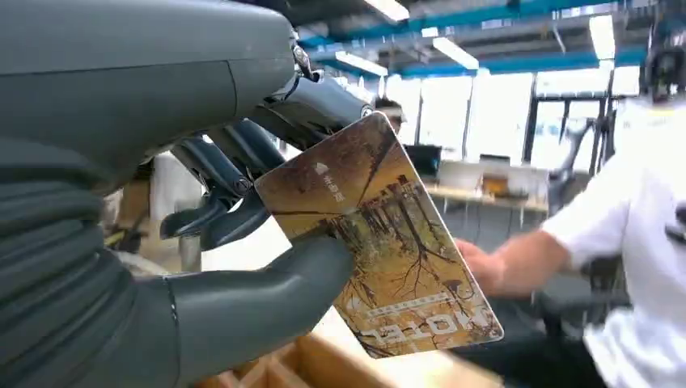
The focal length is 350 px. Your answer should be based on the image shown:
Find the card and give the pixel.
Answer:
(376, 243)

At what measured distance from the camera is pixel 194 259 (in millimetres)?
638
